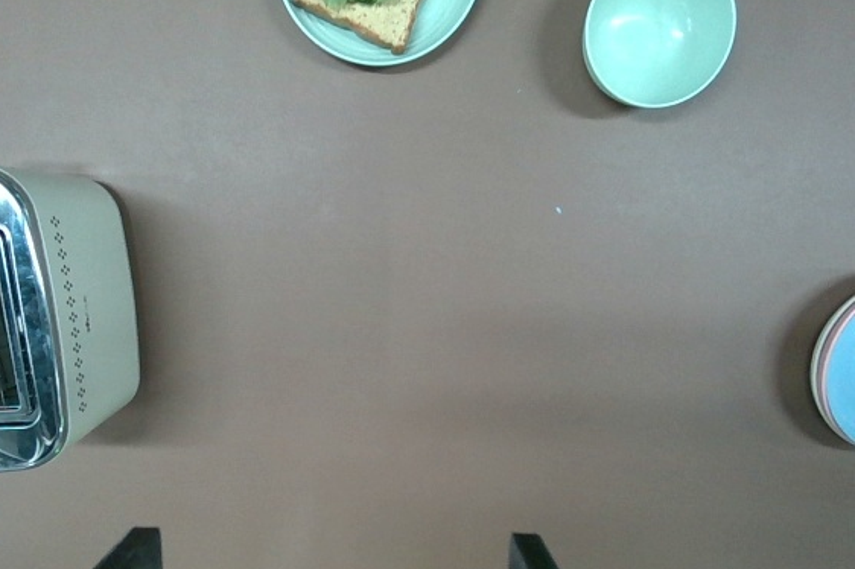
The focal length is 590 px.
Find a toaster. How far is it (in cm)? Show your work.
Position in the image: (22, 248)
Opposite edges: (5, 170), (15, 469)
Apparent span = sqrt((15 - 5)**2 + (469 - 170)**2) = 299 px
True span ~ 24.5 cm
Depth = focal length * true span / apparent span = 590 * 24.5 / 299 = 48.3 cm
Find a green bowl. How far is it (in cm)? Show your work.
Position in the image: (661, 28)
Opposite edges: (583, 39), (732, 39)
Apparent span = 732 - 583 = 149 px
True span ~ 13.3 cm
Depth = focal length * true span / apparent span = 590 * 13.3 / 149 = 52.7 cm
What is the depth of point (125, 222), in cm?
61.5
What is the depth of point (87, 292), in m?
0.52
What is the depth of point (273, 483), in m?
0.67
